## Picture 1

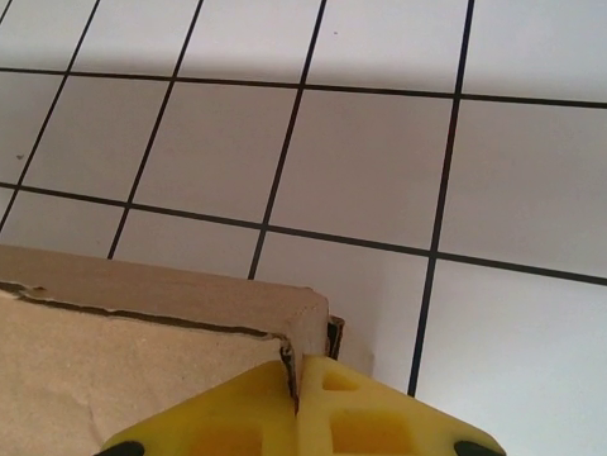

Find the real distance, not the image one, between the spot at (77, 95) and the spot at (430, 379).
32.2 cm.

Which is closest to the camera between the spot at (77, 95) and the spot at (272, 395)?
The spot at (272, 395).

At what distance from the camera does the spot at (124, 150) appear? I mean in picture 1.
34.8 cm.

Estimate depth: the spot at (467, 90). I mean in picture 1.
30.2 cm.

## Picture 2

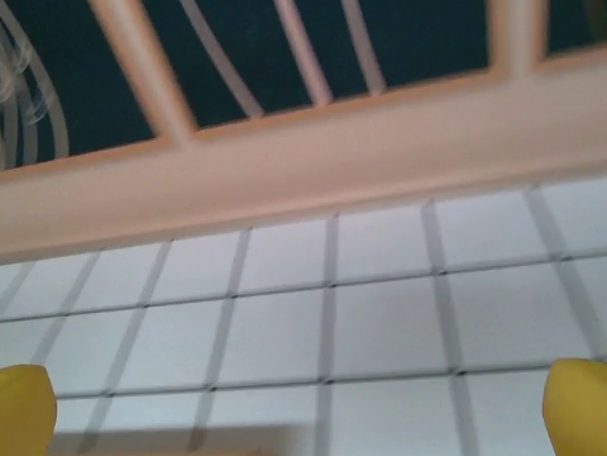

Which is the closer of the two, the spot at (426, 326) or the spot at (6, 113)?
The spot at (426, 326).

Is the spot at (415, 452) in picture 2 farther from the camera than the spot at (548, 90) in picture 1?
Yes.

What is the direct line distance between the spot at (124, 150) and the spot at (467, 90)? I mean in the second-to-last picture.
23.3 cm.

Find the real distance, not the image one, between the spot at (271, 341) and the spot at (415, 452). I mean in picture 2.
15.3 cm.

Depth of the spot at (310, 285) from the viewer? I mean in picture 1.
28.5 cm.

